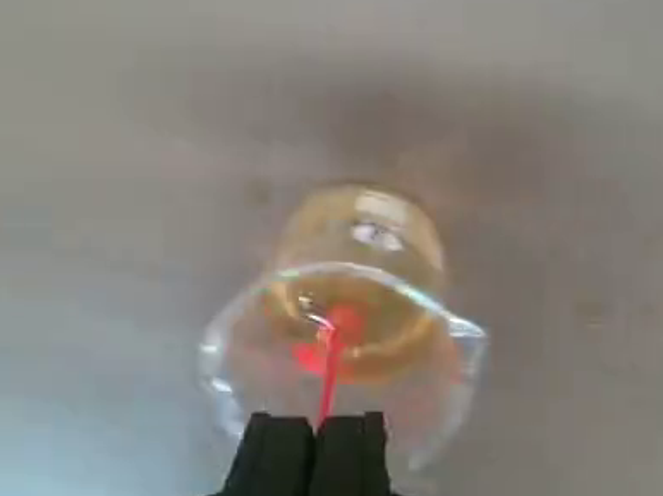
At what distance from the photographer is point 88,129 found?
0.280 metres

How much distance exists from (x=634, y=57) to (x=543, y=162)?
0.050 metres

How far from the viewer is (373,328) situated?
27.0cm

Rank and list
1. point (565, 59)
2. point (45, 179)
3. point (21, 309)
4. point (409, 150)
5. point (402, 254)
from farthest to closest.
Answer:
point (21, 309)
point (45, 179)
point (409, 150)
point (565, 59)
point (402, 254)

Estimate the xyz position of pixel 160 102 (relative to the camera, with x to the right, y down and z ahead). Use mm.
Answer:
(-69, -59, 271)

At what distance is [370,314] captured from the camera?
26.9cm

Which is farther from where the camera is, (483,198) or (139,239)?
(139,239)

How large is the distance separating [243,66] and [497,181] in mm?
110

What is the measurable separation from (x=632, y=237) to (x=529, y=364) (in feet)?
0.234

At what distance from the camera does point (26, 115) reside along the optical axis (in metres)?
0.281

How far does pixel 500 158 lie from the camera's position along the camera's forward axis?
260 millimetres

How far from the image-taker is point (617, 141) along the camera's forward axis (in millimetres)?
251

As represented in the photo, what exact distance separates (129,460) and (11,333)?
0.087 meters

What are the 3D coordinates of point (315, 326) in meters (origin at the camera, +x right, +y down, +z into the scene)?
(-0.006, 0.032, 0.268)

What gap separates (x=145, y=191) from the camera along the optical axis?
286mm

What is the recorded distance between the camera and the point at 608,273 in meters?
0.270

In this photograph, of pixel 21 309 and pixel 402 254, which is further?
pixel 21 309

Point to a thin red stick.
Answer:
[325,383]
